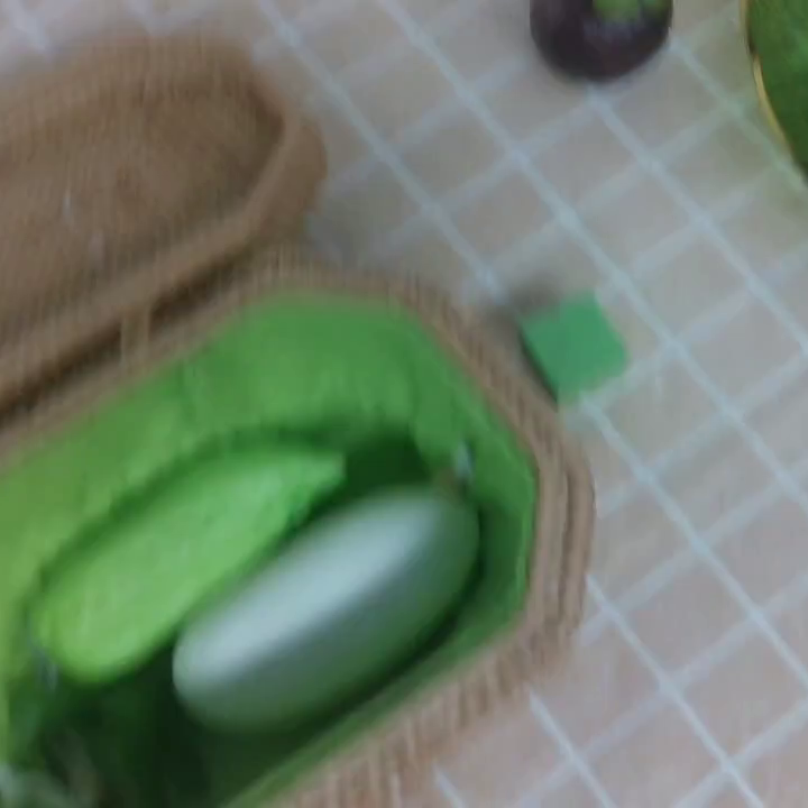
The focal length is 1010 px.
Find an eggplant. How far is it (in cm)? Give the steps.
Pixel: (597, 35)
Edge pixels: (534, 40), (666, 40)
Span in pixels = 666 − 534 = 132 px
Real span ≈ 6.0 cm
Depth = focal length × real span / span in pixels = 1010 × 6.0 / 132 = 45.9 cm
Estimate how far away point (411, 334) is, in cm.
33.2
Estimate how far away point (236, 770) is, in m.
0.37
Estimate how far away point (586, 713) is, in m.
0.41
